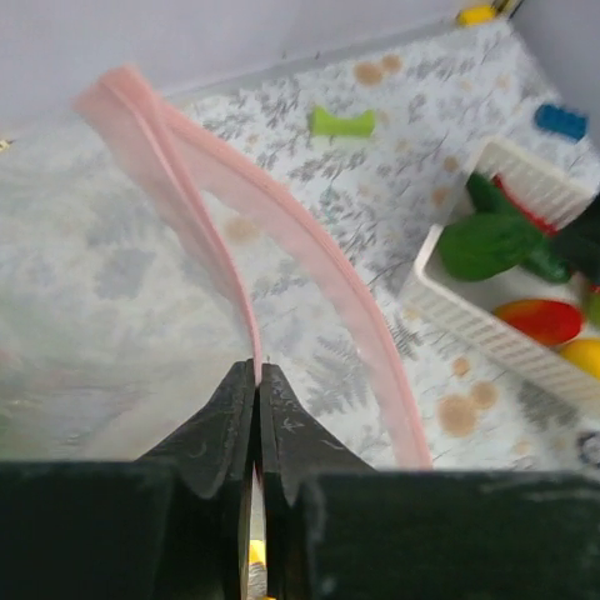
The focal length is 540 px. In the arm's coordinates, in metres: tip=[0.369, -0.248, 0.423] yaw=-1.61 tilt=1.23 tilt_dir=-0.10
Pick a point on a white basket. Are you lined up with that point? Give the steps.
White basket: pixel (451, 303)
Going straight down, the gripper lands at: (192, 465)
Error right in the picture ~ 0.248 m
Error up in the picture ~ 0.155 m
Picture right, in the arm's axes = (cos(yaw), sin(yaw)) = (cos(-1.61), sin(-1.61)) = (-0.039, -0.999)
Picture up, in the arm's axes = (-sin(yaw), cos(yaw)) = (0.999, -0.039)
Move = error right * picture right + error up * picture up = 0.248 * (-0.039, -0.999) + 0.155 * (0.999, -0.039) = (0.145, -0.254) m
New position = tip + move = (0.369, -0.248) + (0.145, -0.254) = (0.514, -0.502) m
Distance to move = sqrt(0.145**2 + (-0.254)**2) = 0.292 m
Lined up (within 0.02 m)? 0.292 >= 0.02, so no
